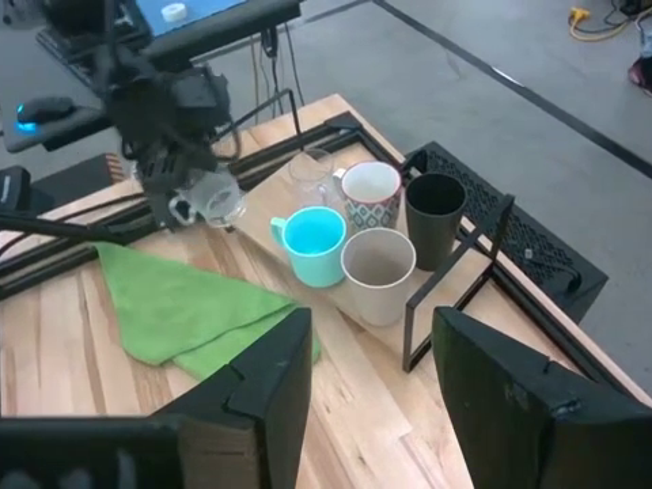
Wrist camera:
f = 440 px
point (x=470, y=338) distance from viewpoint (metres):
0.08
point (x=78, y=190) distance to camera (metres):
1.75
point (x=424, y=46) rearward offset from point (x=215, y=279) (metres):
1.99
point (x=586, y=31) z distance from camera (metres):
2.63
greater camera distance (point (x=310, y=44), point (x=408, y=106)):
point (x=310, y=44)
